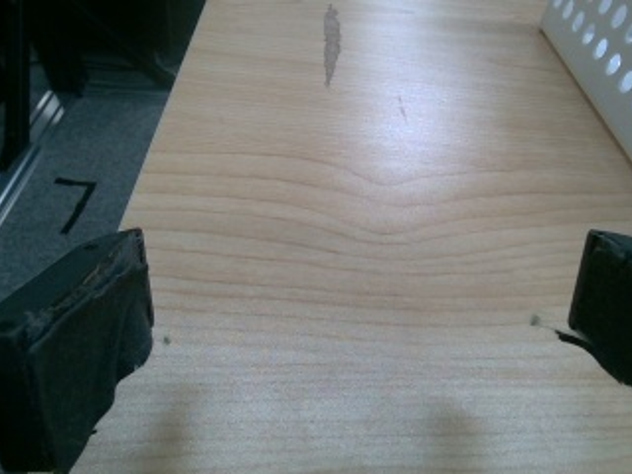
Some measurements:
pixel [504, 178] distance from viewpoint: 6.9 inches
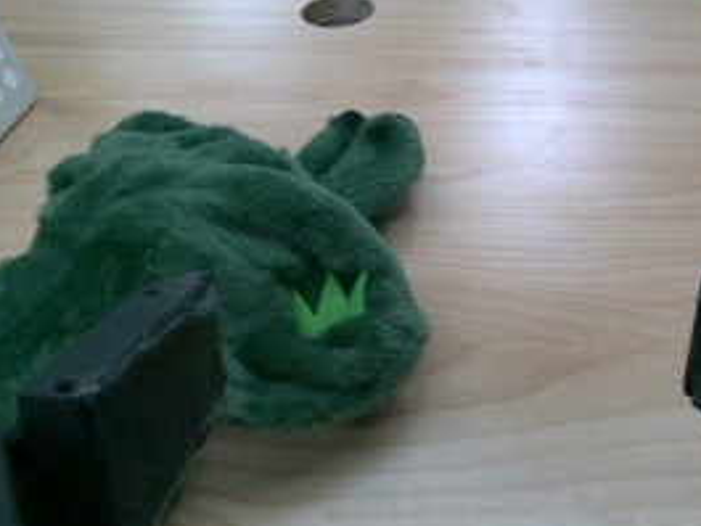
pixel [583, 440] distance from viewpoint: 7.0 inches
